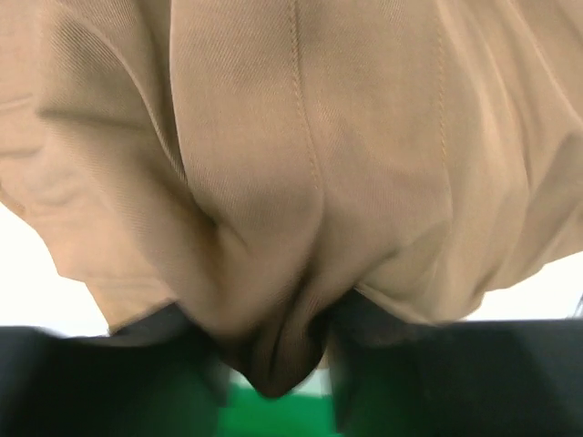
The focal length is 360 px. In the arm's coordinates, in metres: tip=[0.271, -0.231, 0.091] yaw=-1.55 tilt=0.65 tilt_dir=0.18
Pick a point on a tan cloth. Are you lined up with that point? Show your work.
Tan cloth: pixel (301, 164)
Where the gripper would land if lowered straight down: (280, 262)
Offset right in the image ≈ 0.014 m
Offset up in the image ≈ 0.044 m
Image right, in the arm's axes = (cos(yaw), sin(yaw)) = (cos(-1.55), sin(-1.55)) = (0.021, -1.000)
Image up, in the arm's axes = (-sin(yaw), cos(yaw)) = (1.000, 0.021)
Move = offset right × image right + offset up × image up = 0.014 × (0.021, -1.000) + 0.044 × (1.000, 0.021) = (0.044, -0.013) m
New position = tip + move = (0.271, -0.231) + (0.044, -0.013) = (0.315, -0.244) m
Length of the move = √(0.044² + (-0.013)²) = 0.046 m
Lined up (within 0.02 m)? 0.046 ≥ 0.02, so no
